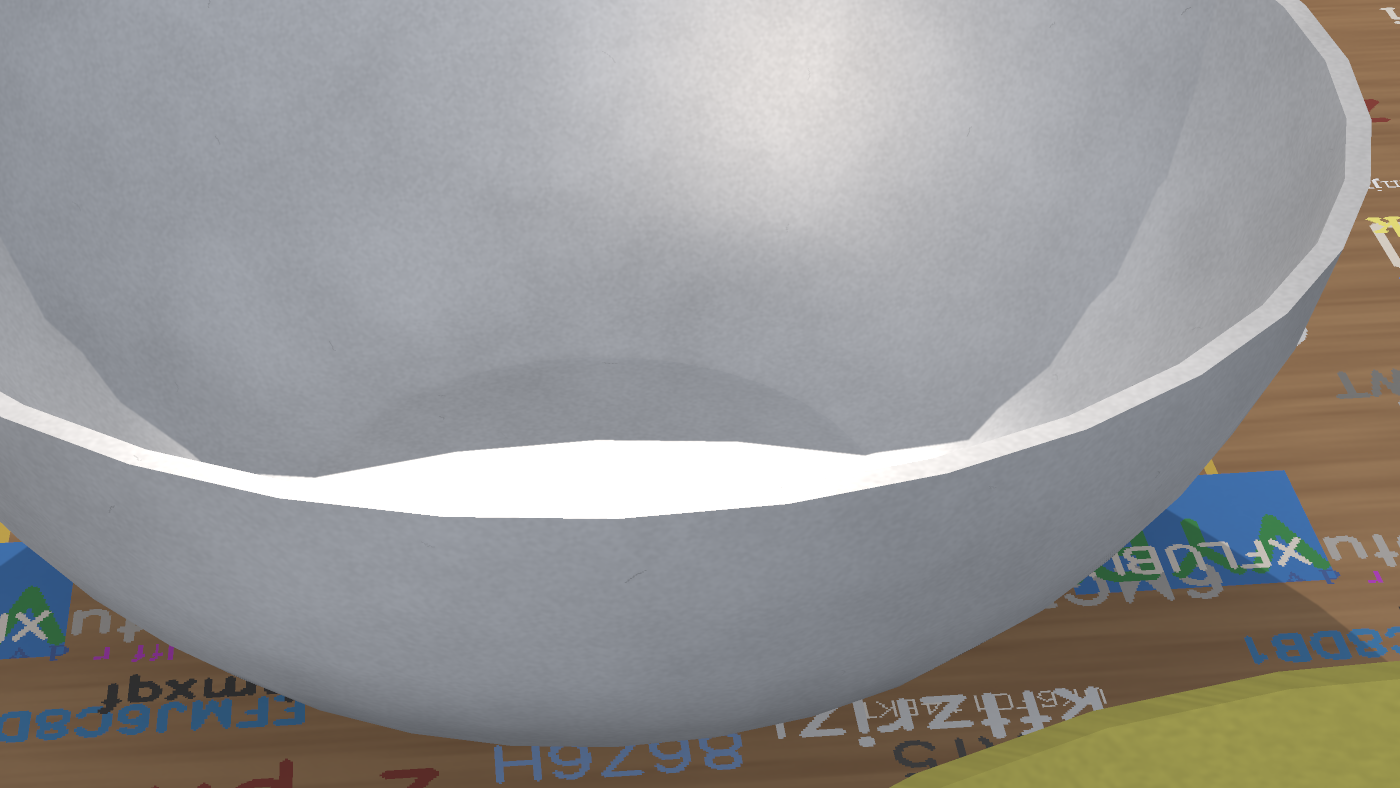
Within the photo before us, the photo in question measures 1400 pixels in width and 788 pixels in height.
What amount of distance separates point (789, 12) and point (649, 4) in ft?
0.07

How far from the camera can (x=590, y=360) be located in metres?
0.43

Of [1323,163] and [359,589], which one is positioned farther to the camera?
[1323,163]

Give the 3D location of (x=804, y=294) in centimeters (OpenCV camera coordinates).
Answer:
(1.6, -1.5, 44.0)

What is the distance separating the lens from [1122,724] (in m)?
0.30

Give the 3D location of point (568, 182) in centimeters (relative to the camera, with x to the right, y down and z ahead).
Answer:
(-2.0, -3.2, 45.1)

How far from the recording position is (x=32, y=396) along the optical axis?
0.39 metres

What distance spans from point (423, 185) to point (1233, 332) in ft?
0.54

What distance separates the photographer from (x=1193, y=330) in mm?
385

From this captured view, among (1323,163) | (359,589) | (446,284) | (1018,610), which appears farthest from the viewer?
(446,284)

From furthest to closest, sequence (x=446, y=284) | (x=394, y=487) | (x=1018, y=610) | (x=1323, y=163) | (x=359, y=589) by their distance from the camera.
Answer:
(x=446, y=284), (x=394, y=487), (x=1323, y=163), (x=1018, y=610), (x=359, y=589)

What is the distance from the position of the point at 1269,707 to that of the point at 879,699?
81 mm

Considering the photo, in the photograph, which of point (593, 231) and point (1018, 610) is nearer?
point (1018, 610)

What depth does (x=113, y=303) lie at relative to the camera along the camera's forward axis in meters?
0.41

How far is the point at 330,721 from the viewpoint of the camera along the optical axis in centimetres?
36.9

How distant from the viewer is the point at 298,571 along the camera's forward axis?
11.74 inches

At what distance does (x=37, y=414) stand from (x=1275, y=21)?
0.575 ft

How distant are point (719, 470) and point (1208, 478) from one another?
6.9 cm

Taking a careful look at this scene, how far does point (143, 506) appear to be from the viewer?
0.30 metres

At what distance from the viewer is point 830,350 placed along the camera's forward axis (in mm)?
433

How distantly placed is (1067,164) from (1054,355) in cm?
3.1

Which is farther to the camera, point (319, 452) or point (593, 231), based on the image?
point (593, 231)

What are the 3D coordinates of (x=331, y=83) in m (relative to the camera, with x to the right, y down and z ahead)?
(-0.055, -0.047, 0.444)
